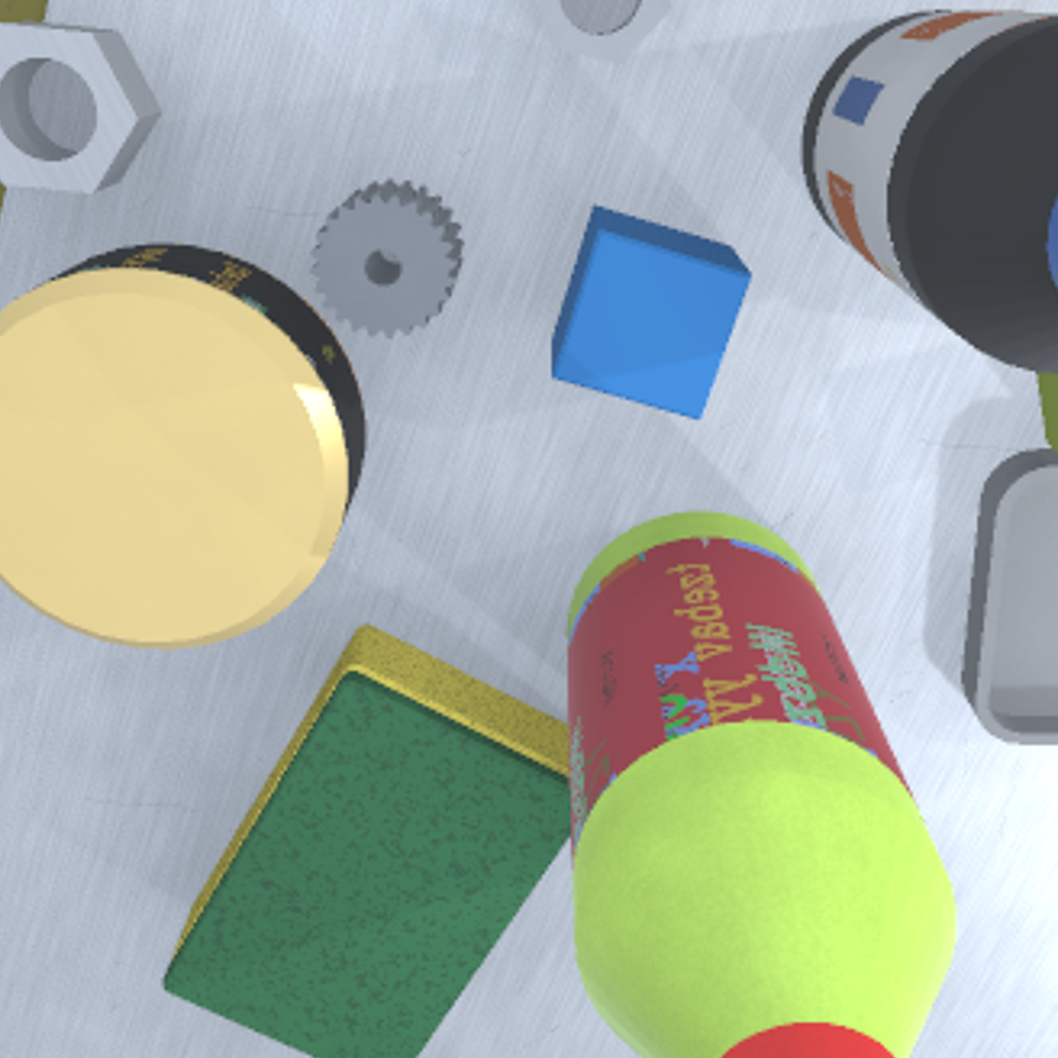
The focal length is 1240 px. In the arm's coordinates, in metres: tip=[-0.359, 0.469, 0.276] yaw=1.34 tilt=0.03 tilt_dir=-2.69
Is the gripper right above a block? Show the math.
Block: pixel (646, 314)
Going straight down, the gripper lands at: (546, 331)
Gap right in the picture ≈ 0.021 m
Gap up in the picture ≈ 0.012 m
Picture right, in the arm's axes = (cos(yaw), sin(yaw)) = (cos(1.34), sin(1.34)) = (0.229, 0.973)
Picture up, in the arm's axes = (-sin(yaw), cos(yaw)) = (-0.973, 0.229)
Move = gap right × picture right + gap up × picture up = 0.021 × (0.229, 0.973) + 0.012 × (-0.973, 0.229) = (-0.007, 0.023) m
New position = tip + move = (-0.359, 0.469) + (-0.007, 0.023) = (-0.366, 0.492) m
Length of the move = √((-0.007)² + 0.023²) = 0.024 m
Lined up (within 0.02 m)? 0.024 ≥ 0.02, so no
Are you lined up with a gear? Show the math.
Gear: pixel (375, 279)
Going straight down, the gripper lands at: (546, 331)
Gap right in the picture ≈ -0.035 m
Gap up in the picture ≈ 0.017 m
Picture right, in the arm's axes = (cos(yaw), sin(yaw)) = (cos(1.34), sin(1.34)) = (0.229, 0.973)
Picture up, in the arm's axes = (-sin(yaw), cos(yaw)) = (-0.973, 0.229)
Move = gap right × picture right + gap up × picture up = -0.035 × (0.229, 0.973) + 0.017 × (-0.973, 0.229) = (-0.025, -0.030) m
New position = tip + move = (-0.359, 0.469) + (-0.025, -0.030) = (-0.384, 0.439) m
Length of the move = √((-0.025)² + (-0.030)²) = 0.039 m
Lined up (within 0.02 m)? 0.039 ≥ 0.02, so no
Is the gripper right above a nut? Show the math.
Nut: pixel (17, 127)
Going straight down, the gripper lands at: (546, 331)
Gap right in the picture ≈ -0.110 m
Gap up in the picture ≈ 0.047 m
Picture right, in the arm's axes = (cos(yaw), sin(yaw)) = (cos(1.34), sin(1.34)) = (0.229, 0.973)
Picture up, in the arm's axes = (-sin(yaw), cos(yaw)) = (-0.973, 0.229)
Move = gap right × picture right + gap up × picture up = -0.110 × (0.229, 0.973) + 0.047 × (-0.973, 0.229) = (-0.071, -0.096) m
New position = tip + move = (-0.359, 0.469) + (-0.071, -0.096) = (-0.430, 0.373) m
Length of the move = √((-0.071)² + (-0.096)²) = 0.119 m
Lined up (within 0.02 m)? 0.119 ≥ 0.02, so no
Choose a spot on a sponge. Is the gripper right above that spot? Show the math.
Sponge: pixel (379, 859)
Going straight down, the gripper lands at: (546, 331)
Gap right in the picture ≈ -0.040 m
Gap up in the picture ≈ -0.120 m
Picture right, in the arm's axes = (cos(yaw), sin(yaw)) = (cos(1.34), sin(1.34)) = (0.229, 0.973)
Picture up, in the arm's axes = (-sin(yaw), cos(yaw)) = (-0.973, 0.229)
Move = gap right × picture right + gap up × picture up = -0.040 × (0.229, 0.973) + (-0.120) × (-0.973, 0.229) = (0.108, -0.066) m
New position = tip + move = (-0.359, 0.469) + (0.108, -0.066) = (-0.251, 0.403) m
Length of the move = √(0.108² + (-0.066)²) = 0.127 m
Lined up (within 0.02 m)? 0.127 ≥ 0.02, so no
